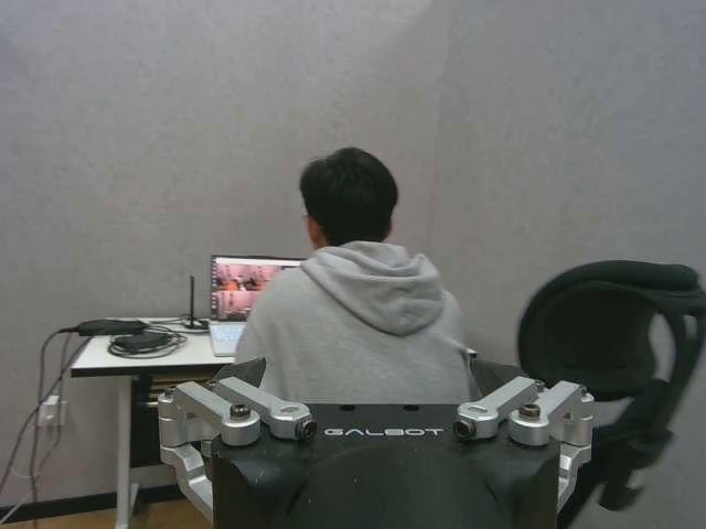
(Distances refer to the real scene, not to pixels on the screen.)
Q: How far is the spot at 278,261 to the spot at 192,78? Reply in plain English.
A: A straight line from the spot at 278,261 to the spot at 192,78 would be 70 centimetres long.
Q: Determine whether the spot at 164,278 or the spot at 638,42 is closer to the camera. Reply in plain English.
A: Looking at the spot at 164,278 and the spot at 638,42, the camera sits closer to the spot at 638,42.
Q: How far from the camera would you say the spot at 515,24 is? Reply in plain English.
A: From the look of it, the spot at 515,24 is 143 centimetres from the camera.
Q: Which is closer: the spot at 192,78, the spot at 322,244? Reply in plain English.
A: Of the spot at 192,78 and the spot at 322,244, the lower depth value goes to the spot at 322,244.
Q: distance camera the spot at 278,261
Reply in plain English.
A: Looking through the camera, the spot at 278,261 is about 152 centimetres away.
Q: What distance is the spot at 409,21 from the camera at? Reply in plain English.
A: The distance from the camera to the spot at 409,21 is 173 centimetres.
